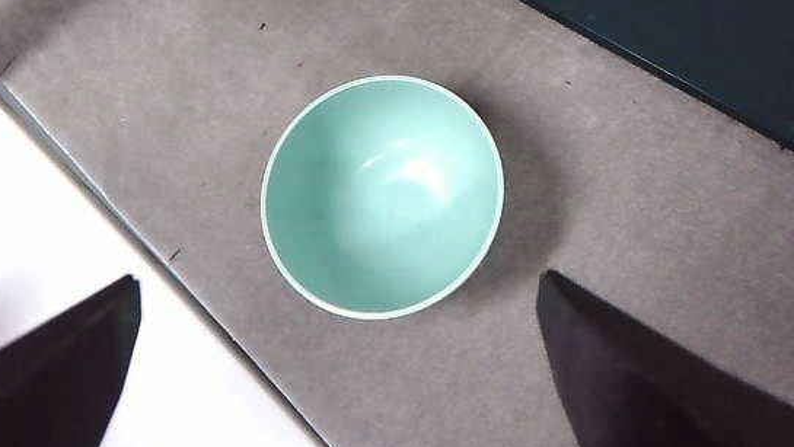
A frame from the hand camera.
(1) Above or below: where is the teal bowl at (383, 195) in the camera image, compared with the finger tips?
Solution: above
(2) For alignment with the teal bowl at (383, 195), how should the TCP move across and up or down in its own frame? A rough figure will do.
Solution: right 2 cm and down 9 cm
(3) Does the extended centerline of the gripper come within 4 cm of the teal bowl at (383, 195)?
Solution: no
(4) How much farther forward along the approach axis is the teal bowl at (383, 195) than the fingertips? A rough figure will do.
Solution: about 22 cm
